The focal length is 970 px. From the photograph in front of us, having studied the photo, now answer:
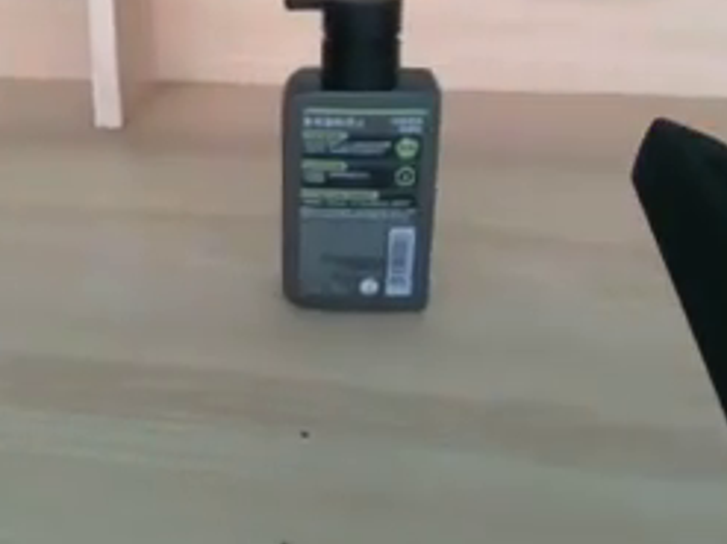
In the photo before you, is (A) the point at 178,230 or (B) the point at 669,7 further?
(B) the point at 669,7

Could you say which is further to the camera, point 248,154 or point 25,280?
point 248,154

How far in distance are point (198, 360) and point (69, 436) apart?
65mm

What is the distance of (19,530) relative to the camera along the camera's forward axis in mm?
300

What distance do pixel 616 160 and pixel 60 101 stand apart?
1.202 feet

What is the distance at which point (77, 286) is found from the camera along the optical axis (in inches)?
17.06

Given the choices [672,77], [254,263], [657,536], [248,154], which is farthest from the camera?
[672,77]

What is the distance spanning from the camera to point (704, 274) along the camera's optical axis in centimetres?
11.4

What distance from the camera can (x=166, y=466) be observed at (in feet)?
1.086

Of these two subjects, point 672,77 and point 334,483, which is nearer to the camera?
point 334,483

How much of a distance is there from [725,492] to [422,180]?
0.155 m

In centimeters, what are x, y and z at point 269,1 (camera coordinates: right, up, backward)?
(-6.8, 19.3, -67.7)

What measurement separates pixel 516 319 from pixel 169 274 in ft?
0.508

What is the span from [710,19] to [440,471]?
447 mm

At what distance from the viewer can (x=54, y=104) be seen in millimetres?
649

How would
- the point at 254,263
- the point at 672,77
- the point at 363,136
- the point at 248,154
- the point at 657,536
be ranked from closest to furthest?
1. the point at 657,536
2. the point at 363,136
3. the point at 254,263
4. the point at 248,154
5. the point at 672,77

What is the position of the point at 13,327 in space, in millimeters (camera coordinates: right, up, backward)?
(-150, -24, -400)

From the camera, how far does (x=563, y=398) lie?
38.0 cm

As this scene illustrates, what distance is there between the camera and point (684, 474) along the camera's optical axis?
1.131 feet

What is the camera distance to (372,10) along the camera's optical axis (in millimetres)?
368

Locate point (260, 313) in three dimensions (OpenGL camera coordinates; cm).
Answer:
(-4.6, -1.8, -42.1)

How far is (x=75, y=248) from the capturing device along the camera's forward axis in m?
0.465

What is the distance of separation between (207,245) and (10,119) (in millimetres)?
237
